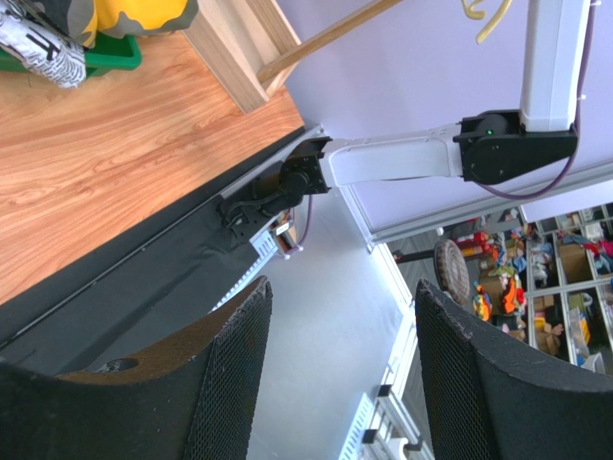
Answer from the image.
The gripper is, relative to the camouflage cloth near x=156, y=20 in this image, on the right.
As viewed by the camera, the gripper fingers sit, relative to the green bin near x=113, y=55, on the right.
